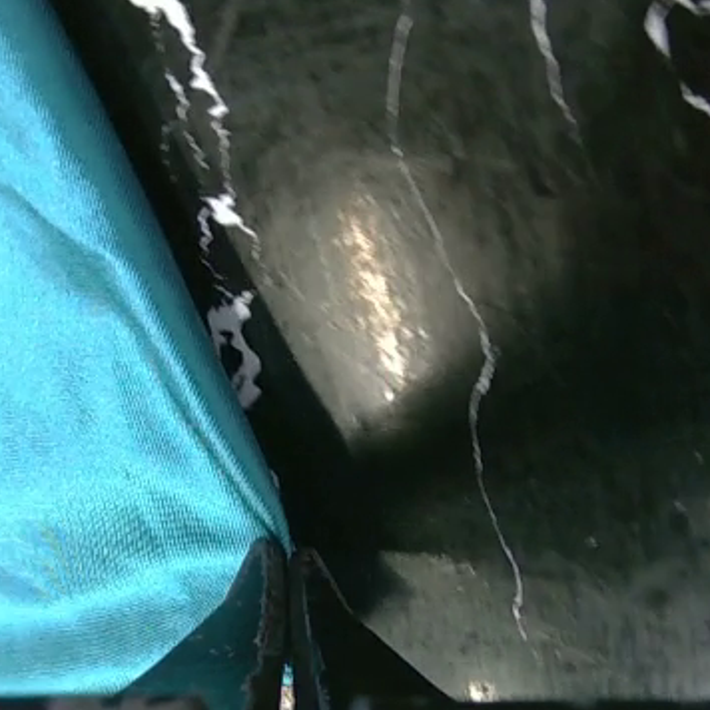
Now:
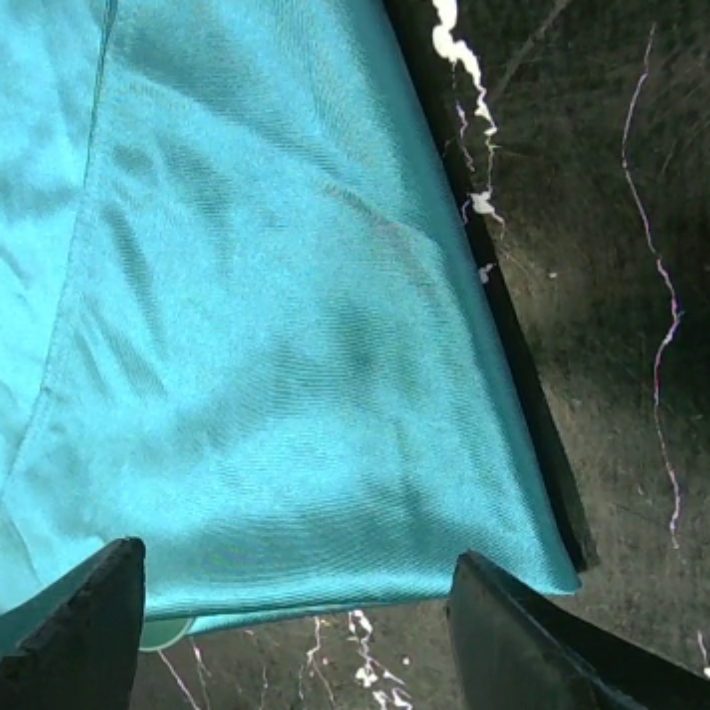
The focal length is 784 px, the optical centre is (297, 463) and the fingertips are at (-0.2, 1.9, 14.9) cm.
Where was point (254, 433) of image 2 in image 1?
out of view
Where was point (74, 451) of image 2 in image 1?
out of view
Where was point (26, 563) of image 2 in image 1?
out of view
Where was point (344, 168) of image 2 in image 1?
[7, 158]
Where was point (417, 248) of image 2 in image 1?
[106, 265]
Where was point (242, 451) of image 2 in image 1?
out of view
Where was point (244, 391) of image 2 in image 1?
out of view
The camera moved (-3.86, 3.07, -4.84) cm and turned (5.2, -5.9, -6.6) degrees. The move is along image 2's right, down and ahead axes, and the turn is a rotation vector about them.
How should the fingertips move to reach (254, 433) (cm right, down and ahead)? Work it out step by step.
Same point in image 1: out of view, so can't triangulate
Depth: about 23.6 cm
Right of the camera = (x - centre x) * depth / focal length = (254 - 297) * 23.6 / 784 = -1.3 cm
Down from the camera = (y - centre y) * depth / focal length = (433 - 463) * 23.6 / 784 = -0.9 cm
From the fingertips = (right, down, depth) - fingertips = (-1.3, -0.9, 23.6) - (-0.2, 1.9, 14.9) = (-1.1, -2.8, 8.7) cm
Would the fingertips close on that exact spot? no
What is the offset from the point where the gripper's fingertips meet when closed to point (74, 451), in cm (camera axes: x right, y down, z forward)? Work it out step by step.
Same point in image 1: out of view, so can't triangulate
Depth: about 28.7 cm
Right of the camera = (x - centre x) * depth / focal length = (74 - 297) * 28.7 / 784 = -8.2 cm
Down from the camera = (y - centre y) * depth / focal length = (451 - 463) * 28.7 / 784 = -0.4 cm
From the fingertips = (right, down, depth) - fingertips = (-8.2, -0.4, 28.7) - (-0.2, 1.9, 14.9) = (-8.0, -2.3, 13.8) cm
Would the fingertips close on that exact spot? no
